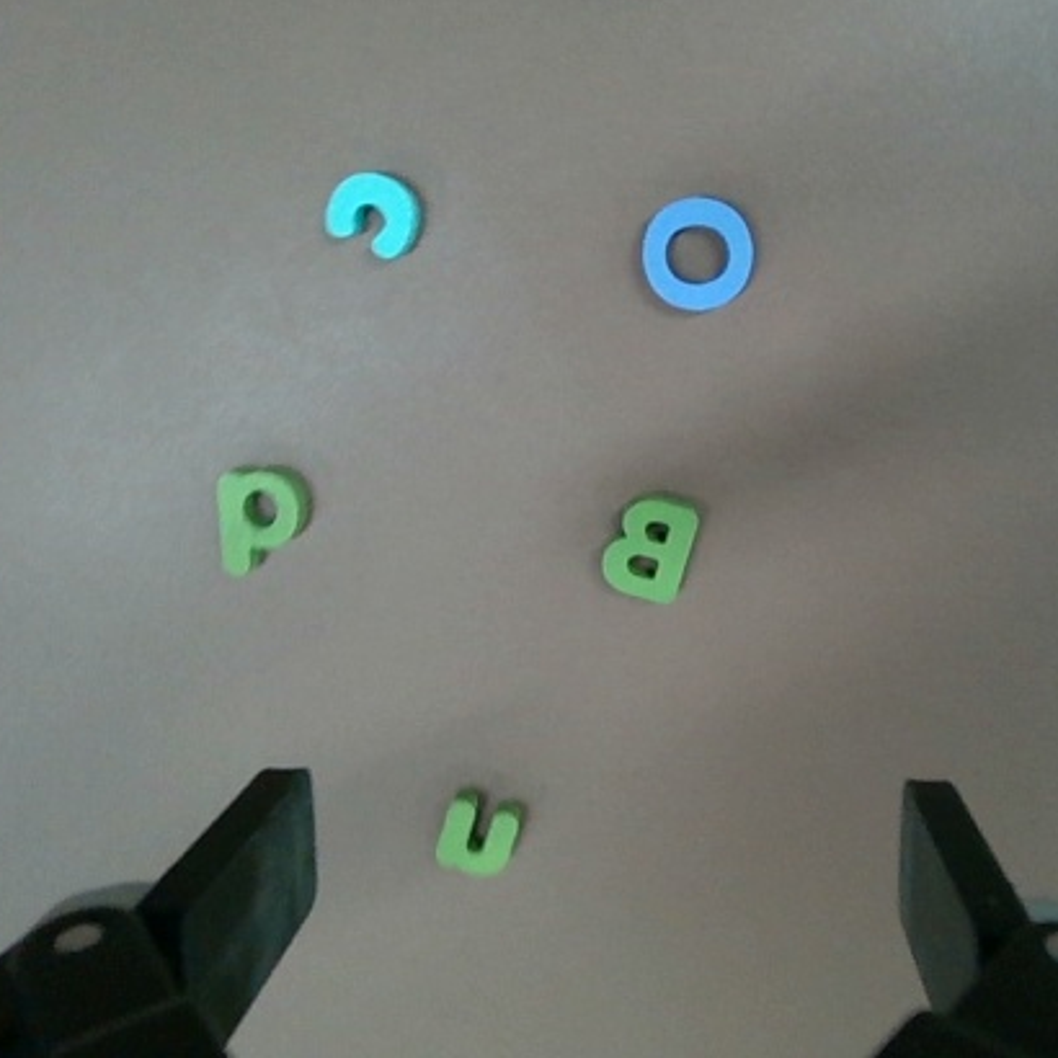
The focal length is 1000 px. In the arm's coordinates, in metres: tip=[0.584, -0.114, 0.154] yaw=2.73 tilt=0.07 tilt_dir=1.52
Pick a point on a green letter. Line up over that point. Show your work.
Green letter: pixel (643, 566)
Where the gripper would land: (626, 578)
Error right in the image ≈ 0.005 m
Error up in the image ≈ 0.002 m
Image right, in the arm's axes = (cos(yaw), sin(yaw)) = (cos(2.73), sin(2.73)) = (-0.916, 0.400)
Image up, in the arm's axes = (-sin(yaw), cos(yaw)) = (-0.400, -0.916)
Move = error right * image right + error up * image up = 0.005 * (-0.916, 0.400) + 0.002 * (-0.400, -0.916) = (-0.005, 0.000) m
New position = tip + move = (0.584, -0.114) + (-0.005, 0.000) = (0.579, -0.114) m
Length of the move = sqrt((-0.005)^2 + 0.000^2) = 0.005 m
Already lined up (within 0.02 m)? 0.005 < 0.02, so yes
